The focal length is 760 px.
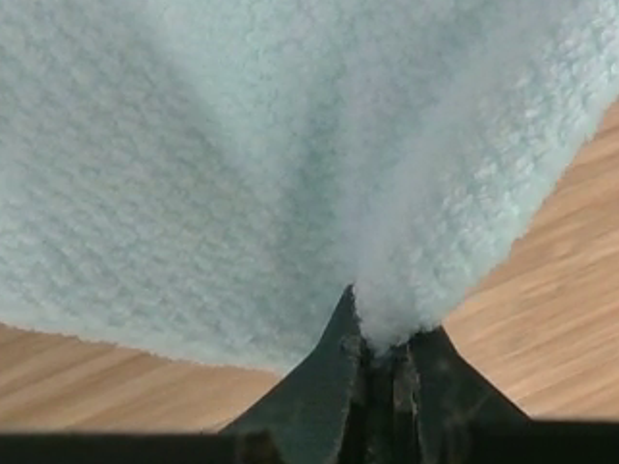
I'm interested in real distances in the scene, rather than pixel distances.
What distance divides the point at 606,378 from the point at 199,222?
0.406 ft

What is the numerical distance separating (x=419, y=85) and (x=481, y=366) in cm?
9.5

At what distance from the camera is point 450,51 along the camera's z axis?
121 mm

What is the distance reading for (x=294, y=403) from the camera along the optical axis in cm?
9.1

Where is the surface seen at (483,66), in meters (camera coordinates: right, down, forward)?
(0.027, -0.026, 0.114)

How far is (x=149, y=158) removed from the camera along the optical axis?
146mm

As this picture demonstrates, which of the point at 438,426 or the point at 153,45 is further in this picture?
the point at 153,45

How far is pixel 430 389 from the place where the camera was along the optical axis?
93mm

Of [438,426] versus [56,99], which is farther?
[56,99]

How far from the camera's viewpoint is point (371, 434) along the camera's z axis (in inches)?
3.15

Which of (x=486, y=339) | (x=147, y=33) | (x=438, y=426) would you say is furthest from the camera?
(x=486, y=339)

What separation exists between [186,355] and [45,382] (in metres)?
0.045

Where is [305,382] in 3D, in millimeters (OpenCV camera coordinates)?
(0, 19, 97)

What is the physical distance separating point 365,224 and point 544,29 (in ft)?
0.156

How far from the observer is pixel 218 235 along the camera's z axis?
0.150 metres

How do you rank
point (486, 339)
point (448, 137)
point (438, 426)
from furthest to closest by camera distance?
point (486, 339) → point (448, 137) → point (438, 426)

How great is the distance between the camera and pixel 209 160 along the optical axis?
0.480 feet

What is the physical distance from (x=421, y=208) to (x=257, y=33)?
47 millimetres

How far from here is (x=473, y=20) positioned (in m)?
0.118

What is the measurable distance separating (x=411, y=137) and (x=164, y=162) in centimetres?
4.8

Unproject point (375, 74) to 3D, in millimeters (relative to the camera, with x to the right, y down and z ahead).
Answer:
(12, -28, 134)

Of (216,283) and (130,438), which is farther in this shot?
(216,283)

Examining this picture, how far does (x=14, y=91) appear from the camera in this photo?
0.141 m
